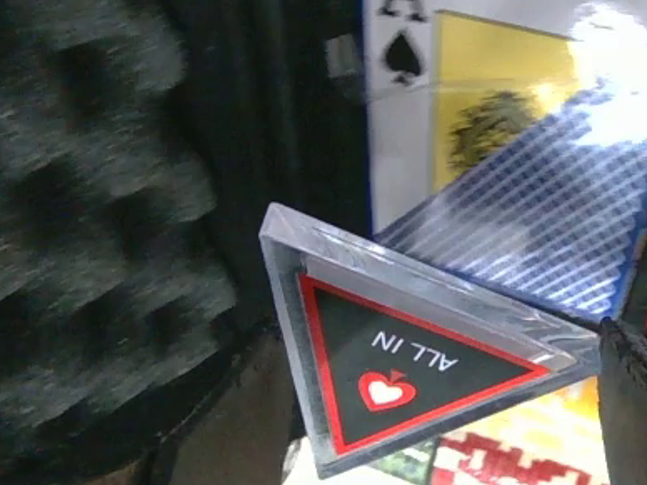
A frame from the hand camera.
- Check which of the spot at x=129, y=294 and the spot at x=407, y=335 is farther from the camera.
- the spot at x=129, y=294
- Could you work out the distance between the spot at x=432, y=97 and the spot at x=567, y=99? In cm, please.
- 2.8 centimetres
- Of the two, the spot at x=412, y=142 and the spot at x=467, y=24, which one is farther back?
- the spot at x=412, y=142
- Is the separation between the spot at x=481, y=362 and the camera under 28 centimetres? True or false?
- true
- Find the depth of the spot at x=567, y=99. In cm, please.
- 13.0 centimetres
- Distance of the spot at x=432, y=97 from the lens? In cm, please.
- 14.5 centimetres
